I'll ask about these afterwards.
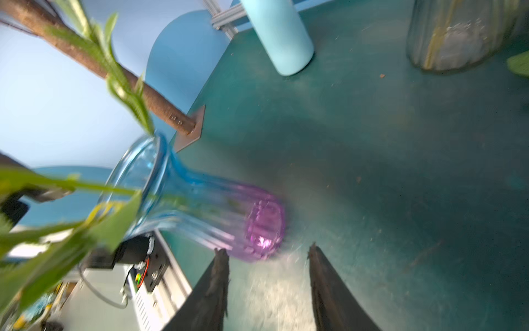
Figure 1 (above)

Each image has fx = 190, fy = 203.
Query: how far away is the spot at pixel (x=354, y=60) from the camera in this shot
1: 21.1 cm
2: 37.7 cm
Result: 2
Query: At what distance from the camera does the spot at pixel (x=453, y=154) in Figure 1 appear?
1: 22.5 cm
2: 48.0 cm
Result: 1
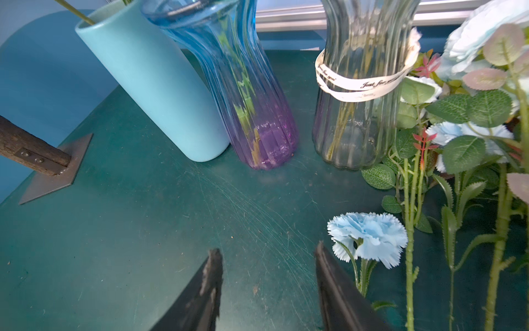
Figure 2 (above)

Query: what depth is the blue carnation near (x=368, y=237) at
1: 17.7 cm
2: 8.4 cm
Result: 1
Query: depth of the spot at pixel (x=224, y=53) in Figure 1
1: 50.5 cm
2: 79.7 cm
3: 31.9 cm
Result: 2
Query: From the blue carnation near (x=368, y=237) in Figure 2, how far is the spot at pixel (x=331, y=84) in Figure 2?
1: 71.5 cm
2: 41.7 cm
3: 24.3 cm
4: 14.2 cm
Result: 4
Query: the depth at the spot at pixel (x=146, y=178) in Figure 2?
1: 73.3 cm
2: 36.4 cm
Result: 2
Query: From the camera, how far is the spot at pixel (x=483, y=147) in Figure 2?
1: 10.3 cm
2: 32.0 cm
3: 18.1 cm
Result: 3
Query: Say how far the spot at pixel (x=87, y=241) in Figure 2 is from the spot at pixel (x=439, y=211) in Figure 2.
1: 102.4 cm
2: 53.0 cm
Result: 2
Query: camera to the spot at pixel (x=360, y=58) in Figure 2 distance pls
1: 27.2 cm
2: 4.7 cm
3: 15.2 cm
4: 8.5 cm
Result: 3
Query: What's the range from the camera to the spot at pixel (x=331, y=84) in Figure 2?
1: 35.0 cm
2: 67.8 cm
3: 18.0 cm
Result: 3
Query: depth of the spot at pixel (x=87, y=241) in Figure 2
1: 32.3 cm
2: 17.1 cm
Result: 1
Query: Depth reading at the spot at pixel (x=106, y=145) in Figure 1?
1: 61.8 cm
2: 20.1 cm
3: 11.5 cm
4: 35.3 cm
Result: 1
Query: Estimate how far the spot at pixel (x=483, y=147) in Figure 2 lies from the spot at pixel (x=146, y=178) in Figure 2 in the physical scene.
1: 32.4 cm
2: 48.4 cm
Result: 2
